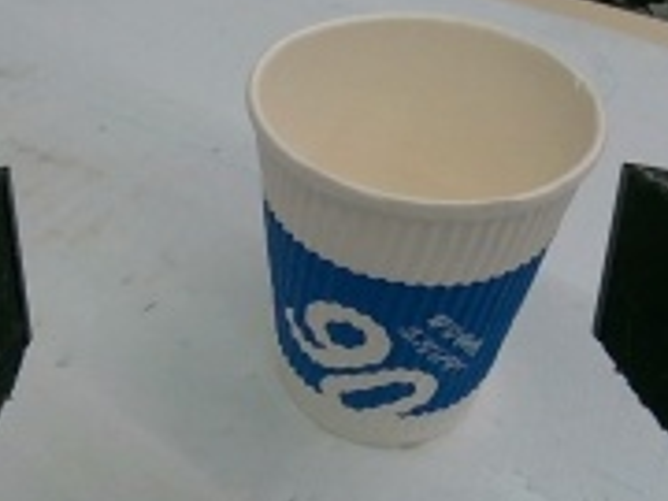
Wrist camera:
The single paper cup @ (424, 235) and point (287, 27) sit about 10.6 in from each other.
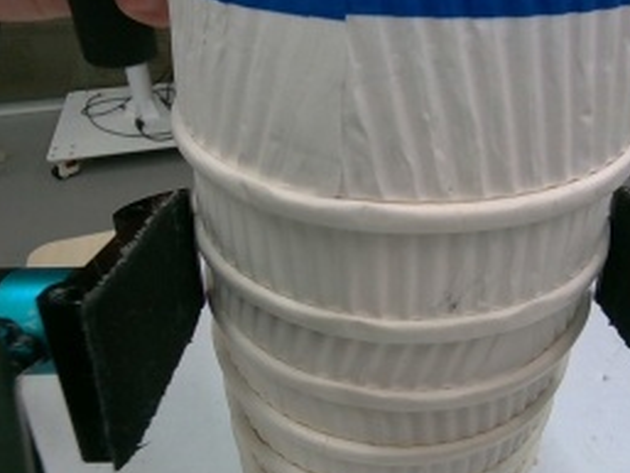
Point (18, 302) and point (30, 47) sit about 110.8 in from each other.
